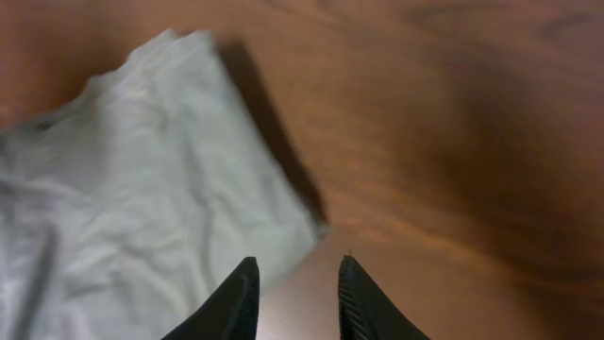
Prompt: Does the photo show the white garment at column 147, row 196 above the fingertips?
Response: yes

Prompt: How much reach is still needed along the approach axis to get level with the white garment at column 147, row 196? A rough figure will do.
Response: approximately 157 millimetres

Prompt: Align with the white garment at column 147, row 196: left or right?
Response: left

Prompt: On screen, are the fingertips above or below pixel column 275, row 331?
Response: above

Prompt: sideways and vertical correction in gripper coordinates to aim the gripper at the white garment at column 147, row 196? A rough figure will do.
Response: 132 millimetres to the left, 61 millimetres down

